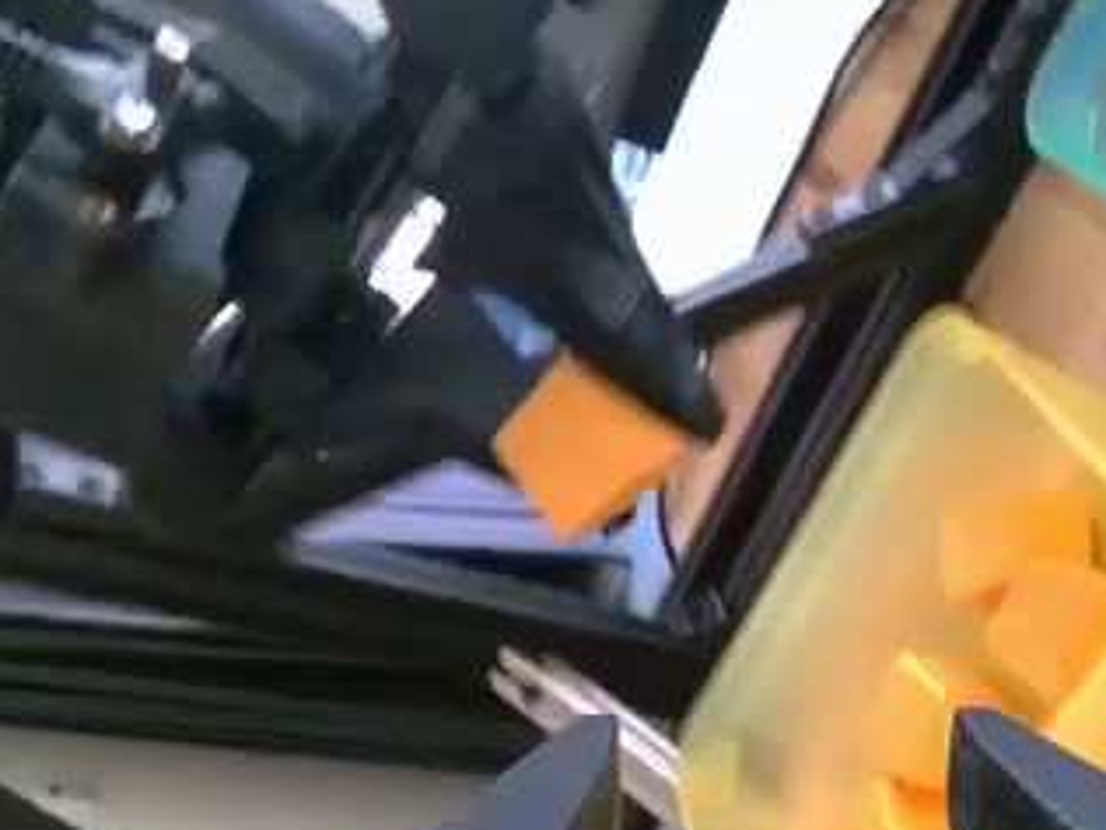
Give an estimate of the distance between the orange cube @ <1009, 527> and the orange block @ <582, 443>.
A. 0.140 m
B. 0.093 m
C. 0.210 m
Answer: A
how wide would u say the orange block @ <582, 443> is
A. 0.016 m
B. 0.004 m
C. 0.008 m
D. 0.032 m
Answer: D
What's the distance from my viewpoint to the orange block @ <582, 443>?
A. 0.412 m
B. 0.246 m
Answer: B
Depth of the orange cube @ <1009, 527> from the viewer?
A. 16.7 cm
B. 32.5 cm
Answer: B
